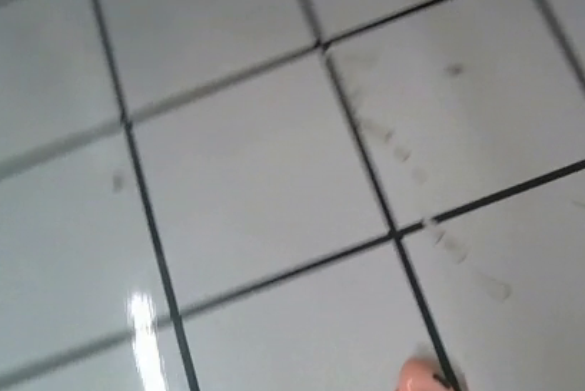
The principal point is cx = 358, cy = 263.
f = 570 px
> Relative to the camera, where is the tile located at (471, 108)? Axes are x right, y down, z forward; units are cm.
4.9, -6.8, 24.7
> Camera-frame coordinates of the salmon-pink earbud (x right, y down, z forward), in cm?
2.3, 4.6, 21.2
